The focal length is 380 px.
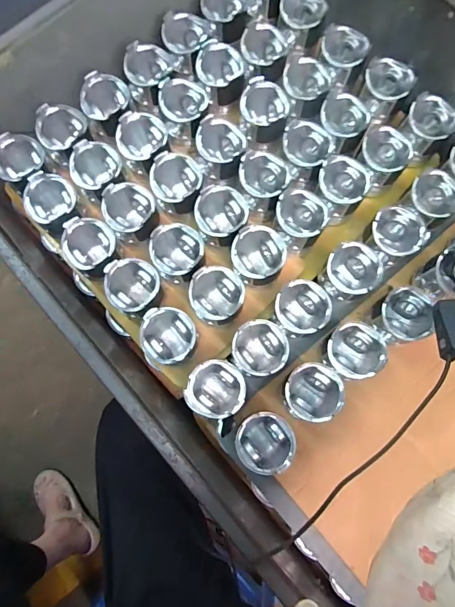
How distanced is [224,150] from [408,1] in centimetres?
35.3

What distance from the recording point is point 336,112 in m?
0.69

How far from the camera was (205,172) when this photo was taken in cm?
65.0

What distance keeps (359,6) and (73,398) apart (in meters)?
1.08

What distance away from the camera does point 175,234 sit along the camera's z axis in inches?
24.37

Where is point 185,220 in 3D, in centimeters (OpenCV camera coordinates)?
(-7.3, -14.0, 66.6)

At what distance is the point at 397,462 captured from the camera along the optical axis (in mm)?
586

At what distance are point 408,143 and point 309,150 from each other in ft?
0.51

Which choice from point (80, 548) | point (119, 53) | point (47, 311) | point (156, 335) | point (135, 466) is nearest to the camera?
point (47, 311)

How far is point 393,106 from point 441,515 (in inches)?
25.75

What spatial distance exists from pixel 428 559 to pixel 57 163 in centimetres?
73.9

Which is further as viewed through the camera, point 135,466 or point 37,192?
point 37,192

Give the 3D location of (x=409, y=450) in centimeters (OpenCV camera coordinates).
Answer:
(28.5, 23.1, 58.4)

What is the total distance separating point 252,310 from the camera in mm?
641

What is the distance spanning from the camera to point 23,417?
1.06 metres

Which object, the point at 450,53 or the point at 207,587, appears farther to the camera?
the point at 450,53

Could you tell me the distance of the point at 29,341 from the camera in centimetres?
111.5

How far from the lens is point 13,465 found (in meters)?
1.00

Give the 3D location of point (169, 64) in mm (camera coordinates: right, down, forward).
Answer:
(-100, -410, 687)

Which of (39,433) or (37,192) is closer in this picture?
(37,192)

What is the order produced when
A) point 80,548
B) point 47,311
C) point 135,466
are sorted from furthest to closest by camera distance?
1. point 80,548
2. point 135,466
3. point 47,311

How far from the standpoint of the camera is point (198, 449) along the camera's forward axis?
0.60 m

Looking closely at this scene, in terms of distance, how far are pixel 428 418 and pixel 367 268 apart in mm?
253
